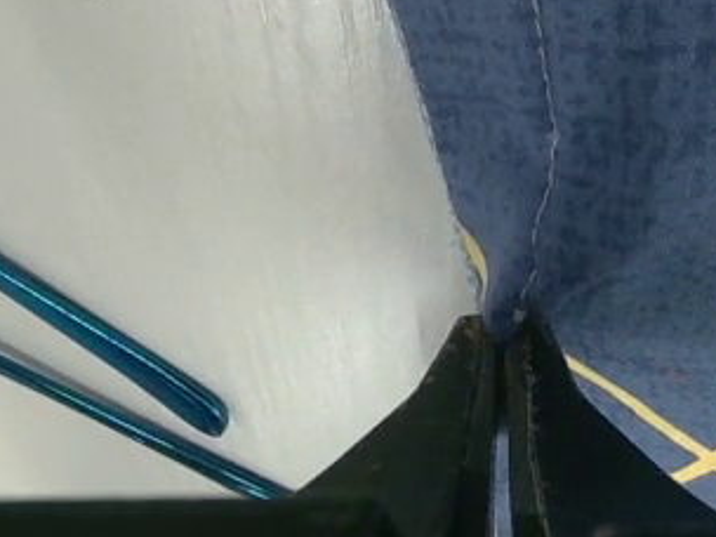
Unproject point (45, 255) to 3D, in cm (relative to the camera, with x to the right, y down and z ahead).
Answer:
(-5.9, -0.3, 18.6)

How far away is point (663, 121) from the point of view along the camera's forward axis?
118 millimetres

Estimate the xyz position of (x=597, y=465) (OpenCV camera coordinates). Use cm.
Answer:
(2.2, 1.8, 8.5)

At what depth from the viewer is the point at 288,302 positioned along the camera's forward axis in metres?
0.174

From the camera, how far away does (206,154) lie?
153 mm

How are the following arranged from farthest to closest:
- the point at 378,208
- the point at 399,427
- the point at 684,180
1. the point at 378,208
2. the point at 684,180
3. the point at 399,427

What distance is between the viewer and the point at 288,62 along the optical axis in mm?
134

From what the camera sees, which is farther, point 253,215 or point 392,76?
point 253,215

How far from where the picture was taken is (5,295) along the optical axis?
0.201 m

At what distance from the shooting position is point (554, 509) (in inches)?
2.91

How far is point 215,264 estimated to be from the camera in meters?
0.173

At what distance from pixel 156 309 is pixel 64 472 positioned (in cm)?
8.4

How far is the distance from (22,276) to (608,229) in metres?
0.119

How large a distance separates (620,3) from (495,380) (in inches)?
1.95

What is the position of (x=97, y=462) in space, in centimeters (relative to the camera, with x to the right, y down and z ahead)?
(-6.3, 4.8, 24.2)

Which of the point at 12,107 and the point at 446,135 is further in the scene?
the point at 12,107

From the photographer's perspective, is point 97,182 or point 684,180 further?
point 97,182

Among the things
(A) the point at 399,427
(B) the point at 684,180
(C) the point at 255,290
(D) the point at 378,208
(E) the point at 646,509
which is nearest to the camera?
(E) the point at 646,509

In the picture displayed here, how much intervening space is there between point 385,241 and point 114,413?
0.317 feet

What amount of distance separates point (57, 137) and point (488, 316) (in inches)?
3.07

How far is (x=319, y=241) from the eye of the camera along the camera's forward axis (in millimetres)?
159

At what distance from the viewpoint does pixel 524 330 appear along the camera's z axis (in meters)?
0.133
